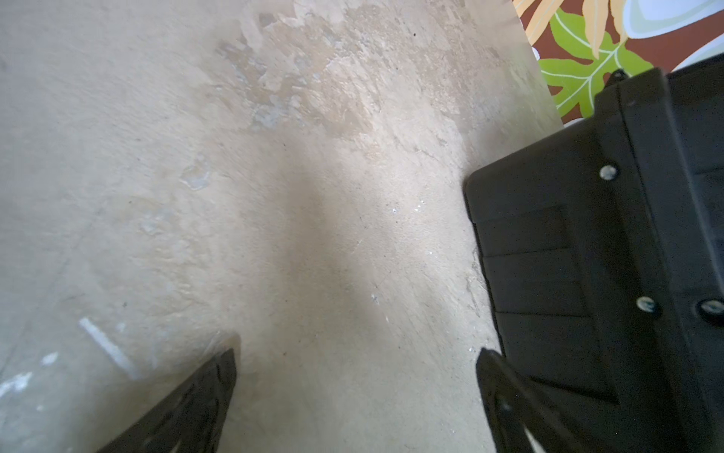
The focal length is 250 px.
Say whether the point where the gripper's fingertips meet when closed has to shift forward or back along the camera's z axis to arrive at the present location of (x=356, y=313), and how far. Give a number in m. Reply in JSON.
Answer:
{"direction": "forward", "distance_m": 0.040}

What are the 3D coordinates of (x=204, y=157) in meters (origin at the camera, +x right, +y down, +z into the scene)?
(-0.066, -0.026, 0.109)

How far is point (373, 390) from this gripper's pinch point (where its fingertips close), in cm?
5.0

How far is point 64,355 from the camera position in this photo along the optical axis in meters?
0.077

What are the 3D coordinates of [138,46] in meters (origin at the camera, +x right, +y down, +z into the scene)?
(-0.090, -0.067, 0.103)

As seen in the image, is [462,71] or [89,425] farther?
[462,71]

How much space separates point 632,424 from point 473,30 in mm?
335

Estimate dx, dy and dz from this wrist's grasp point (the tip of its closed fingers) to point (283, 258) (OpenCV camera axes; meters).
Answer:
(-0.036, -0.035, 0.024)

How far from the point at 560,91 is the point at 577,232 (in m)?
0.396

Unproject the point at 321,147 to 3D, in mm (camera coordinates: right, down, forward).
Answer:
(-21, -39, 142)

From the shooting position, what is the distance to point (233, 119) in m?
0.118

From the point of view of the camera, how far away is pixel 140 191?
95 millimetres

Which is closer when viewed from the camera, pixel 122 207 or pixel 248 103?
pixel 122 207

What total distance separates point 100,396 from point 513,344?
0.738 ft

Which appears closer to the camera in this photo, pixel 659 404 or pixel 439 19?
pixel 659 404

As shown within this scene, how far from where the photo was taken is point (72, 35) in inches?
3.63

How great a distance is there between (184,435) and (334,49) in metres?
0.185

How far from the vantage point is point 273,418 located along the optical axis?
105 mm

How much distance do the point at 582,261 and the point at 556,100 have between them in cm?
39.8

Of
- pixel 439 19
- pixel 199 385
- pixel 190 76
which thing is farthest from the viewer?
pixel 439 19

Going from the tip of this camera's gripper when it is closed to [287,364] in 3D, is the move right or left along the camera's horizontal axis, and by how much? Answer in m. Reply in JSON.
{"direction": "left", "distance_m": 0.032}

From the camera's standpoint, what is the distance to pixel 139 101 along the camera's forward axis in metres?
0.100

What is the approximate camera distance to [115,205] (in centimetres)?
9.0

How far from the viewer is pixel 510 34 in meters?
0.351

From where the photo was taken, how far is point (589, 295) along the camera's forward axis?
0.145 m

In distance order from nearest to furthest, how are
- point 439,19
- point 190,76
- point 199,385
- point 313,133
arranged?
point 199,385 → point 190,76 → point 313,133 → point 439,19

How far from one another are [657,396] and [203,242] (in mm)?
224
